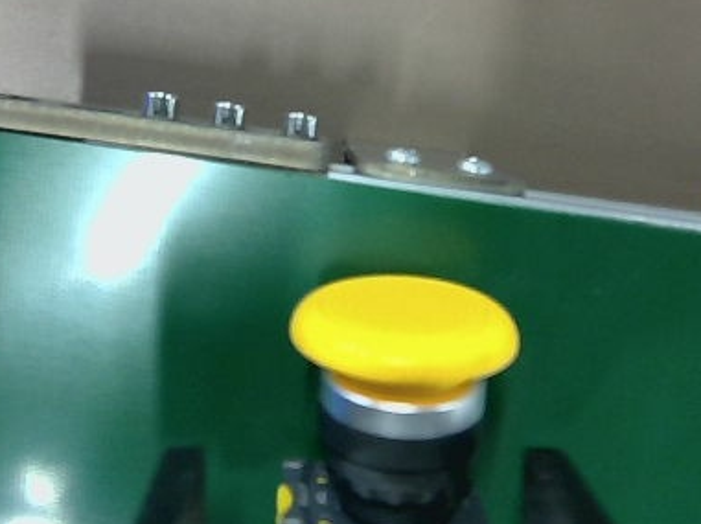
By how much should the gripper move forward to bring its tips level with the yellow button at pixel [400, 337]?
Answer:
0.007 meters
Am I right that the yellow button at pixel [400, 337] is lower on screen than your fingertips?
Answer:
no
